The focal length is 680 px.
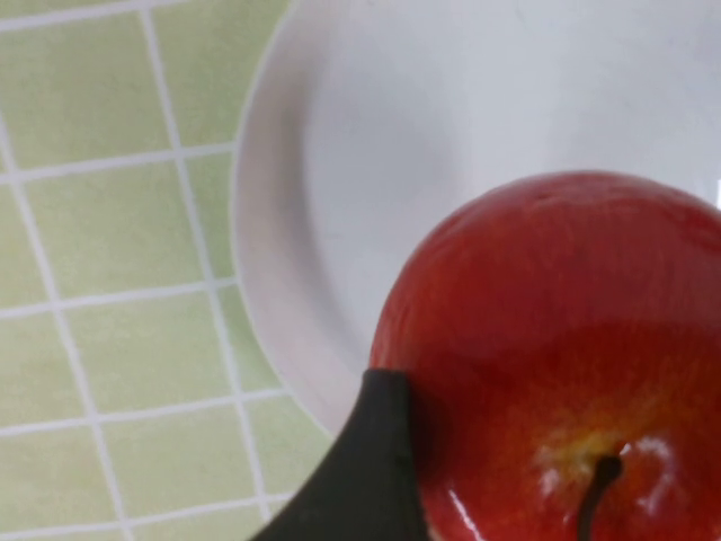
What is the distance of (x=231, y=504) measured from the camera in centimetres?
23.6

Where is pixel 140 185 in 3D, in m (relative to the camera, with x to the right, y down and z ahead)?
(-0.063, -0.029, 0.201)

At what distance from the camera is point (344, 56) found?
0.187 meters

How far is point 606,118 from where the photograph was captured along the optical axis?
19.7 cm

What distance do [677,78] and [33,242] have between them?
0.631 feet

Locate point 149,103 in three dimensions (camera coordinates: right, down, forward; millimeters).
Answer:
(-58, -52, 194)

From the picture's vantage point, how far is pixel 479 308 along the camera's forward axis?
0.099 metres

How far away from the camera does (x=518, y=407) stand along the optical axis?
0.096 m

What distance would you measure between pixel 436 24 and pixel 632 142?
0.217 feet

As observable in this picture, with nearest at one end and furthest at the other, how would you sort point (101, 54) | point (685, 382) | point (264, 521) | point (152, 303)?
point (685, 382) < point (101, 54) < point (152, 303) < point (264, 521)

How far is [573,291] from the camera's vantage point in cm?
9.5

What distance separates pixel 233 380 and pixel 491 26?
13.1 centimetres

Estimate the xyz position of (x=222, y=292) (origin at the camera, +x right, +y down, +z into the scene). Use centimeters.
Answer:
(-4.2, 0.2, 21.2)

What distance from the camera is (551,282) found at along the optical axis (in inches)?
3.79

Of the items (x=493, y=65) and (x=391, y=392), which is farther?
(x=493, y=65)

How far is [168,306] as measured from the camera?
0.698 feet

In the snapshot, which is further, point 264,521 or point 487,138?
point 264,521

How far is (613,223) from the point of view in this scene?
0.099 meters

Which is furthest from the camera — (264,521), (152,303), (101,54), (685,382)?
(264,521)

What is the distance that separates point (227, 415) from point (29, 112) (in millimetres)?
108

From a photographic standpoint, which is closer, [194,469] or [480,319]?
[480,319]

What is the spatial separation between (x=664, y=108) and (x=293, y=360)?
0.422 feet

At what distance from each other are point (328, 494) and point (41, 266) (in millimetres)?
166
